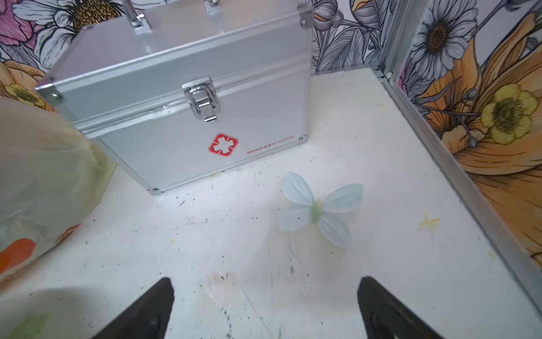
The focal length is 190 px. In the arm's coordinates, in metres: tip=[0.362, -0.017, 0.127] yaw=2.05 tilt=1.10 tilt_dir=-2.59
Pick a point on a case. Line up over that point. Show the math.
Case: pixel (181, 96)
Going straight down, the gripper lands at: (280, 307)
Error right in the image ≈ -0.082 m
Error up in the image ≈ 0.163 m
Image right, in the arm's axes = (cos(yaw), sin(yaw)) = (cos(2.05), sin(2.05)) = (-0.461, 0.887)
Image up, in the arm's axes = (-sin(yaw), cos(yaw)) = (-0.887, -0.461)
Move = error right * image right + error up * image up = -0.082 * (-0.461, 0.887) + 0.163 * (-0.887, -0.461) = (-0.107, -0.148) m
Goal = tip + move = (0.362, -0.017) + (-0.107, -0.148) = (0.255, -0.165) m
Length of the move = sqrt((-0.107)^2 + (-0.148)^2) = 0.183 m
Lined up already (within 0.02 m)? 0.183 >= 0.02, so no
